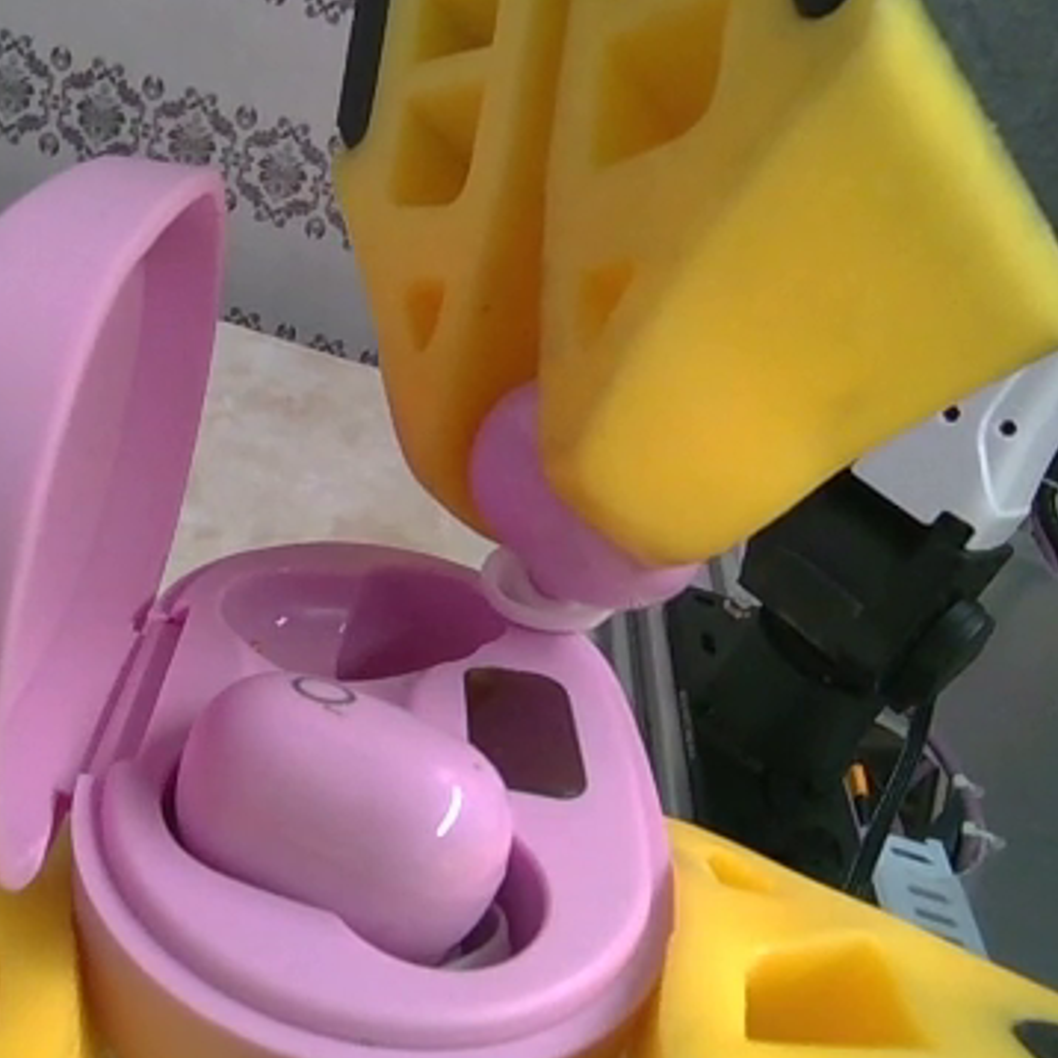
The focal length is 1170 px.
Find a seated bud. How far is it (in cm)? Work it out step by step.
Position in the image: (335, 814)
Edge pixels: (191, 730), (499, 881)
Span in the image = sqrt((499 - 191)^2 + (881 - 730)^2) = 343 px
Actual span ≈ 2.1 cm
Distance = focal length * actual span / span in the image = 1170 * 2.1 / 343 = 7.2 cm
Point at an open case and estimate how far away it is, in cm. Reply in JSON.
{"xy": [25, 548], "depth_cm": 5.5}
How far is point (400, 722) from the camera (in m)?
0.072
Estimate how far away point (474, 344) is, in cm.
9.1
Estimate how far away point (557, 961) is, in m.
0.066
